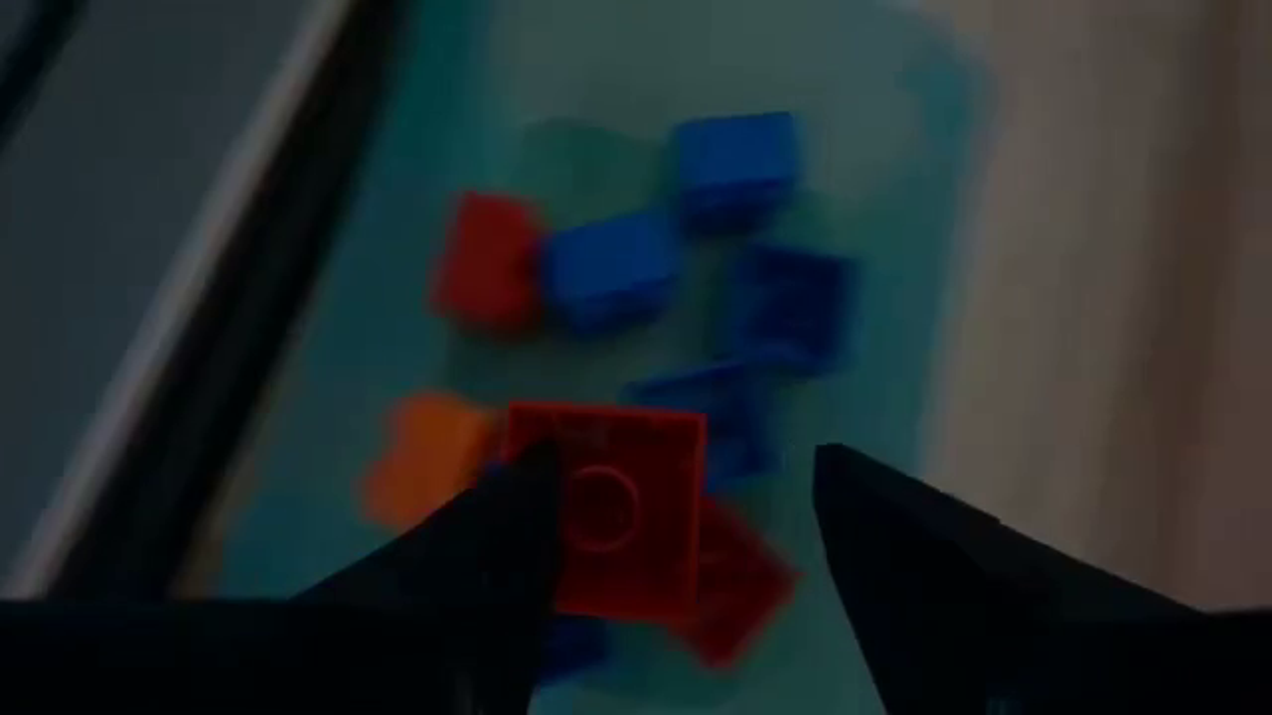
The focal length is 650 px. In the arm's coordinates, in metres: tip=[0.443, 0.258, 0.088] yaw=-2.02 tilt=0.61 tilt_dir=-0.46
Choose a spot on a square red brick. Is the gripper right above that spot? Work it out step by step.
Square red brick: at (603, 503)
Where the gripper would land: (700, 475)
Offset right in the picture ≈ -0.015 m
Offset up in the picture ≈ -0.005 m
Picture right, in the arm's axes = (cos(yaw), sin(yaw)) = (cos(-2.02), sin(-2.02)) = (-0.434, -0.901)
Picture up, in the arm's axes = (-sin(yaw), cos(yaw)) = (0.901, -0.434)
Move = offset right × picture right + offset up × picture up = -0.015 × (-0.434, -0.901) + (-0.005) × (0.901, -0.434) = (0.002, 0.016) m
New position = tip + move = (0.443, 0.258) + (0.002, 0.016) = (0.445, 0.274) m
Length of the move = √(0.002² + 0.016²) = 0.016 m
Lined up (within 0.02 m)? 0.016 < 0.02, so yes
